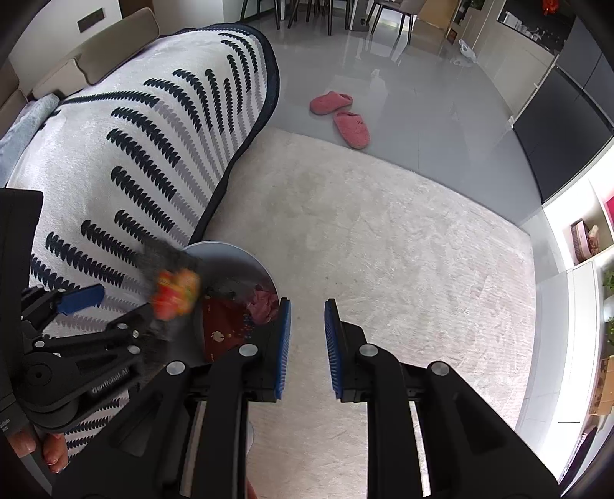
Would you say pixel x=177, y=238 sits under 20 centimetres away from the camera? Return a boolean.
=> False
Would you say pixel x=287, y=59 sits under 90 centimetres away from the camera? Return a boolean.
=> False
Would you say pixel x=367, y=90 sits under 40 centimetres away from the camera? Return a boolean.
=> False
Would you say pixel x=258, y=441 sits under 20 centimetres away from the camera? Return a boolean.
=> False
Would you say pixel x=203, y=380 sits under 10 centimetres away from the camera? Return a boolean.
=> True
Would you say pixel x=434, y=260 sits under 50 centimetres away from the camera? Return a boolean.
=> False
